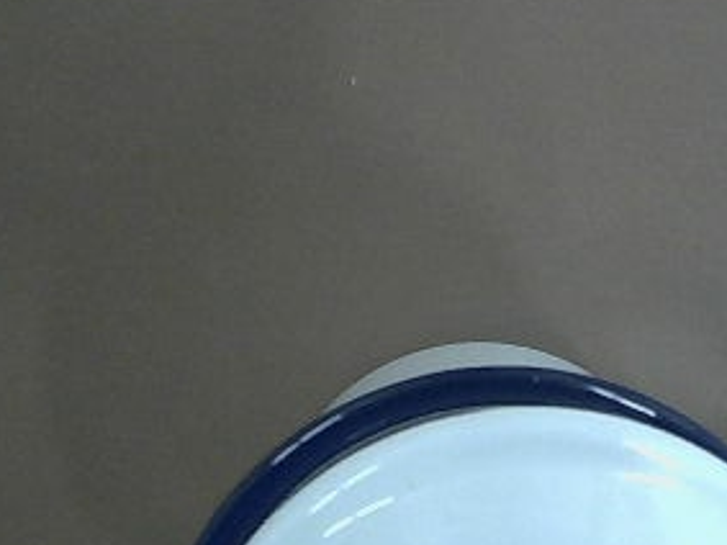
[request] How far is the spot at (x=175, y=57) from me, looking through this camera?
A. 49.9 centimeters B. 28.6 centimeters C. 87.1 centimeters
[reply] B. 28.6 centimeters
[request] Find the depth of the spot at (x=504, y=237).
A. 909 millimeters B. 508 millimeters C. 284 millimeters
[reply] C. 284 millimeters
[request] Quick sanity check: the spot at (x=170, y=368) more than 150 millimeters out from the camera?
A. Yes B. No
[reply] A. Yes
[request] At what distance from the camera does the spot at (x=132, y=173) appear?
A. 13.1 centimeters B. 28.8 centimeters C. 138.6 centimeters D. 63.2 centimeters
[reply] B. 28.8 centimeters
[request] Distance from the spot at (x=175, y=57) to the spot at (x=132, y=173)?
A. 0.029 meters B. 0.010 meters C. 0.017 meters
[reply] A. 0.029 meters
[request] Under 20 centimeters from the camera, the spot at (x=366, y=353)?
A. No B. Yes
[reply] A. No
